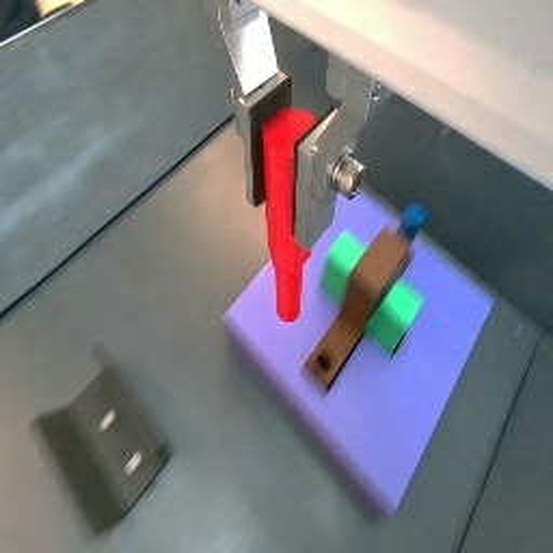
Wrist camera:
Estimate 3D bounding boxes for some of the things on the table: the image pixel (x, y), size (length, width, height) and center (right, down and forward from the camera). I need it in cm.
1. black metal bracket: [106, 448], [11.7, 8.4, 4.6], [-18.5, 12.9, 35.6] cm

